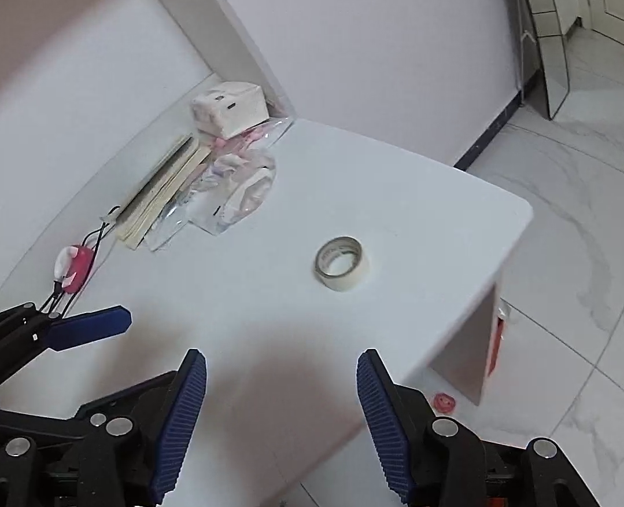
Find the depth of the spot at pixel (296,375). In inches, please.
11.1 inches
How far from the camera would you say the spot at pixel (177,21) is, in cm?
51.5 centimeters
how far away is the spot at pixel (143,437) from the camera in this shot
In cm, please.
7.2 centimeters
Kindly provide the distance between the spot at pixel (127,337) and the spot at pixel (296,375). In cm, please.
24.9 centimeters
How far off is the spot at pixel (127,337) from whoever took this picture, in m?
0.400 meters
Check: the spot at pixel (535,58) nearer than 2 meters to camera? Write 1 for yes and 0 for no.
1
